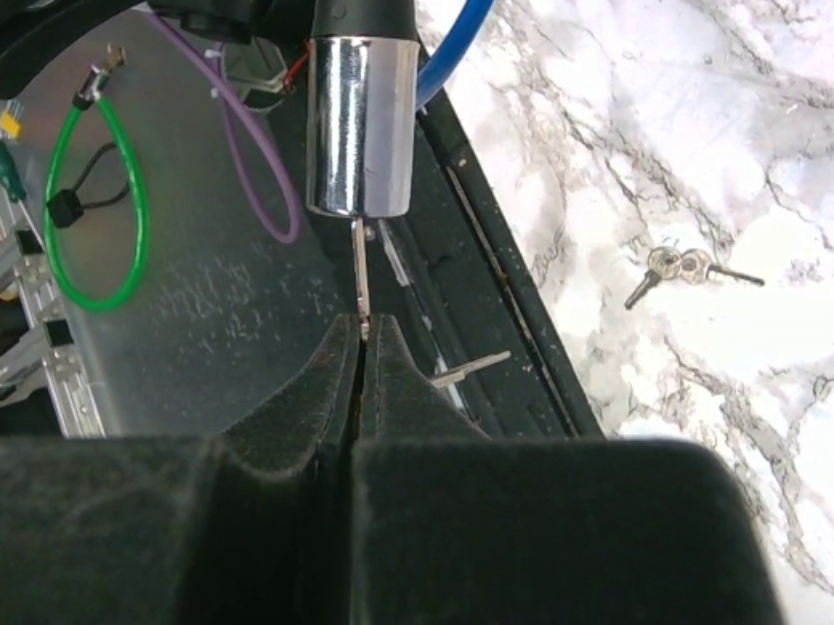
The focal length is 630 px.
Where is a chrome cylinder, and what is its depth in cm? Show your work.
Position in the image: (361, 76)
Edges: (359, 217), (364, 38)
Size in the image = sqrt((364 - 359)^2 + (217 - 38)^2) = 179 px
Physical size ≈ 3.8 cm
Depth = focal length * physical size / size in the image = 630 * 3.8 / 179 = 13.4 cm
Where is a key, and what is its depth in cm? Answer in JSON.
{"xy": [664, 260], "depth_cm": 36.9}
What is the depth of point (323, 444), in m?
0.07
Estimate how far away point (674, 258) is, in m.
0.37
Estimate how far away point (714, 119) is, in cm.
35.1
